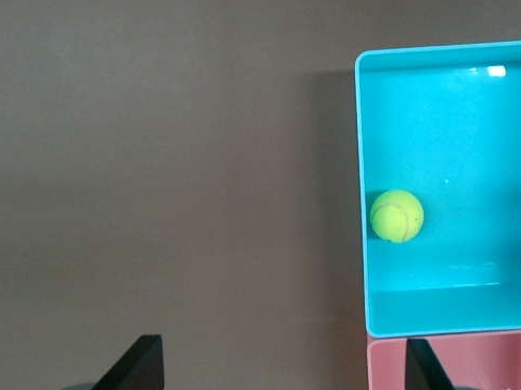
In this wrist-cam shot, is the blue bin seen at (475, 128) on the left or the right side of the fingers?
Right.
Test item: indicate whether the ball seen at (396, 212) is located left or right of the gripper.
Right.
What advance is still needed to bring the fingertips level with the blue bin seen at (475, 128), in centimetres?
Approx. 36.5 cm.
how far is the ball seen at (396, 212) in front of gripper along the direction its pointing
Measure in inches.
Approx. 12.4 in.
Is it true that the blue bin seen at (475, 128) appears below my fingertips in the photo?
No.
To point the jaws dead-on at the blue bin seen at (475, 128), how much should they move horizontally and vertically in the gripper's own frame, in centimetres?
21.5 cm right and 10.4 cm up.
